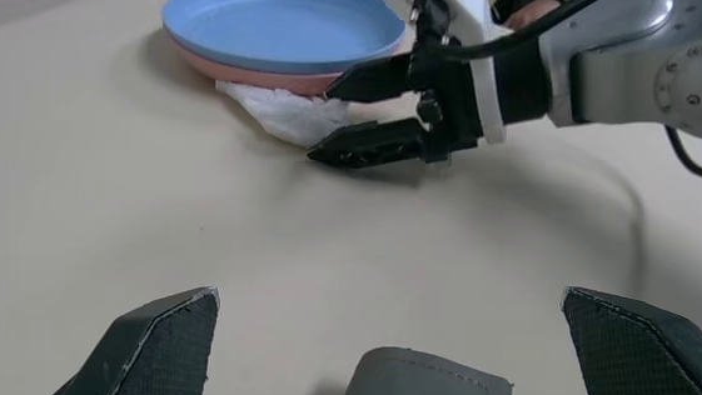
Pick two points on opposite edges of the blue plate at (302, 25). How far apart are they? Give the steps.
Actual span: about 19.0 cm
Edge pixels: (165, 25), (403, 25)
Apparent span = 403 - 165 = 238 px
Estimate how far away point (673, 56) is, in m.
0.223
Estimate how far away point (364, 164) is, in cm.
30.2
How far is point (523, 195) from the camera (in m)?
0.303
